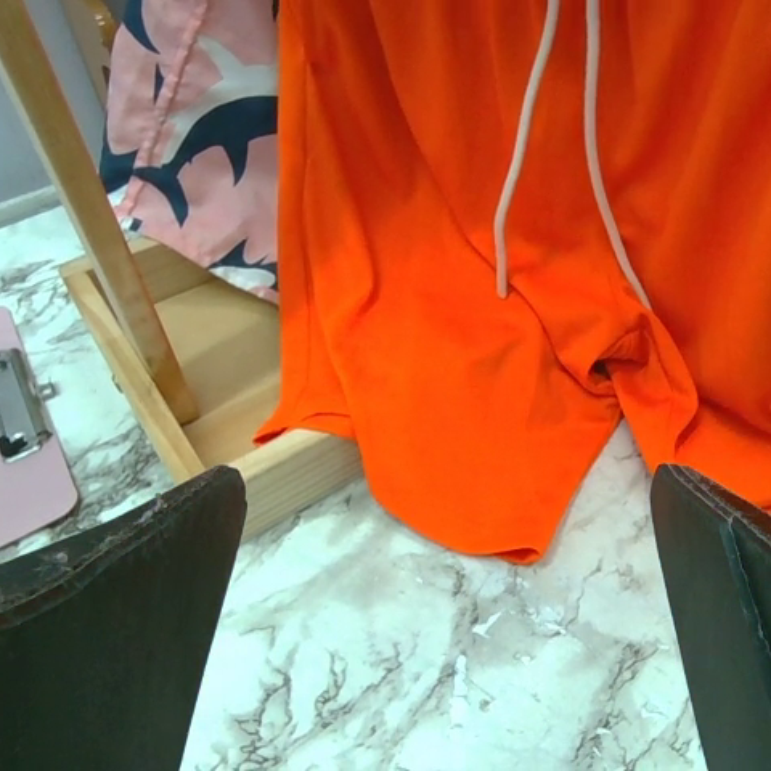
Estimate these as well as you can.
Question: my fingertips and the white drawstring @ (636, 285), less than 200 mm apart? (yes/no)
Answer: No

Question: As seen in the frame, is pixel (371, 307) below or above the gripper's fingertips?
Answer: Above

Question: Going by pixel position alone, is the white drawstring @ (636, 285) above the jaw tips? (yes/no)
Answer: Yes

